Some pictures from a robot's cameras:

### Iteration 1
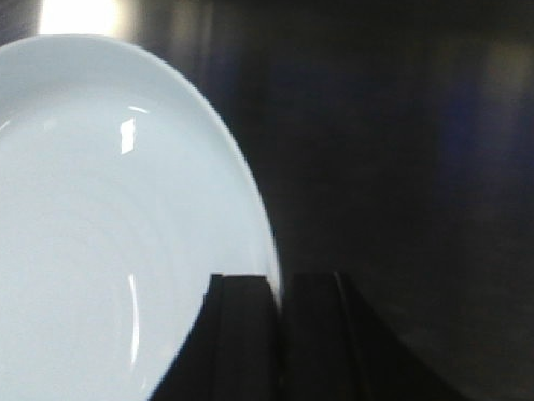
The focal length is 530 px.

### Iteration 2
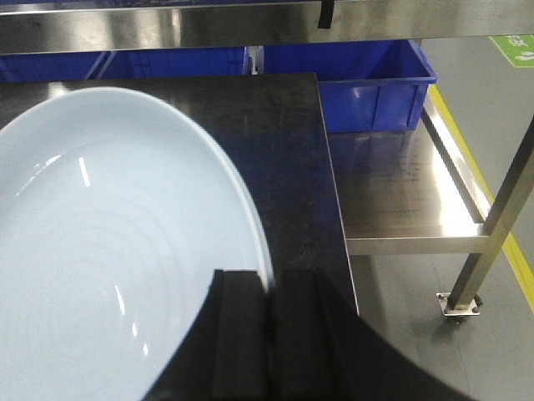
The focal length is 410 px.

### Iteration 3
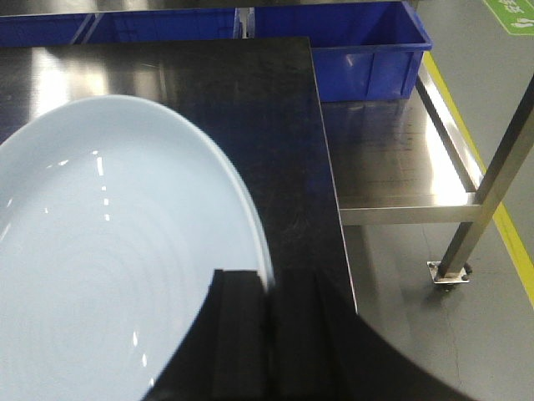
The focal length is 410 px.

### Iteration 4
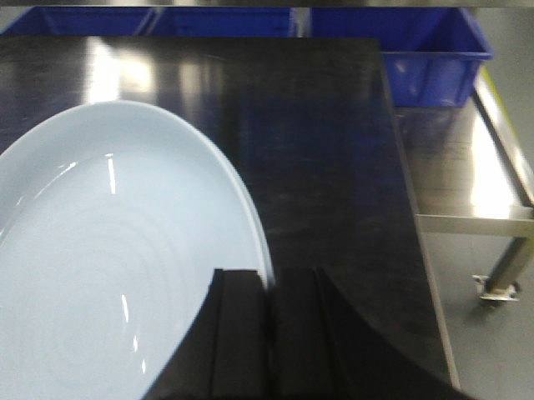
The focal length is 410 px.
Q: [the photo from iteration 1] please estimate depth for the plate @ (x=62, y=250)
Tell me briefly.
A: 16.5 cm or so.
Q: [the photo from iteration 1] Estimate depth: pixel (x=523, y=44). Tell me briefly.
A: 36.8 cm or so.
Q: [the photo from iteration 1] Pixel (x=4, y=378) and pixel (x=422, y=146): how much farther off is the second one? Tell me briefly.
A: About 17.0 cm.
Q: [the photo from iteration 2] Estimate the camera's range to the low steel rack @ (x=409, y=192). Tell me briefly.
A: Roughly 106.4 cm.
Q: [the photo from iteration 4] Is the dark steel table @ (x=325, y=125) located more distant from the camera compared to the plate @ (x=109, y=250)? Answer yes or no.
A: yes
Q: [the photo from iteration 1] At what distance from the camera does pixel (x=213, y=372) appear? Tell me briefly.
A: 8.7 cm.
